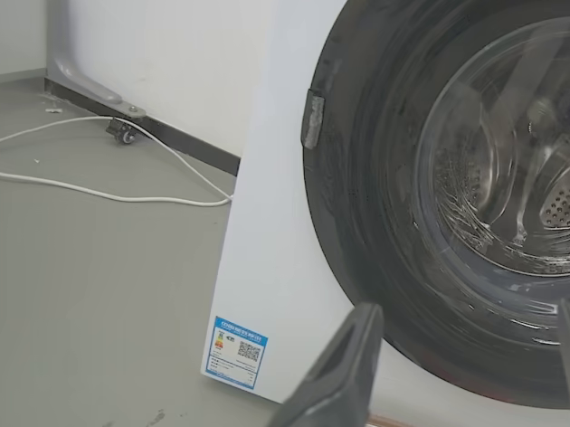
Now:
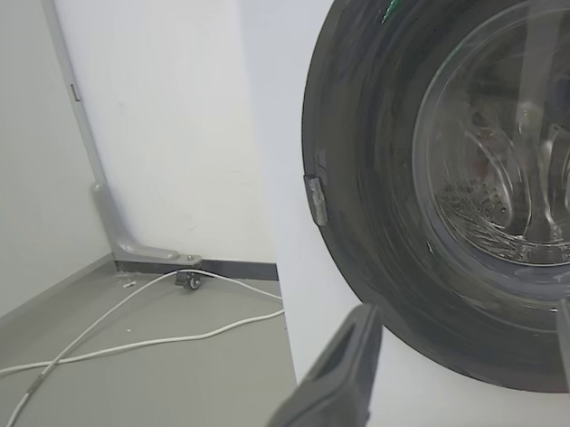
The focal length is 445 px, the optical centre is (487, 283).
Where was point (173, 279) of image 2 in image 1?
[105, 124]
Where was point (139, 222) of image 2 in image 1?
[89, 48]
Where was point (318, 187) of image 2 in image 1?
[319, 108]
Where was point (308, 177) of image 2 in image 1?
[314, 94]
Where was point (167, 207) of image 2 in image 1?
[127, 46]
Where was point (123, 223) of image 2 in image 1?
[70, 42]
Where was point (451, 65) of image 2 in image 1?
[499, 44]
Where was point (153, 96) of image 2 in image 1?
out of view
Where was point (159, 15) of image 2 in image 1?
out of view
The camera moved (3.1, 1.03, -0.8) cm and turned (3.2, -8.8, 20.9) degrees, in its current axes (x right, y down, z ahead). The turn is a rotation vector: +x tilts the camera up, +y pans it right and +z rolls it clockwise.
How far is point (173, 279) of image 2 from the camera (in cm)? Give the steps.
In image 1: (105, 124)
Lens distortion: too large to triangulate
Depth by eye ≈ 115.2 cm
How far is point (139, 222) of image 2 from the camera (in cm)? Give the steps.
In image 1: (89, 48)
Lens distortion: too large to triangulate
Depth by eye ≈ 110.3 cm
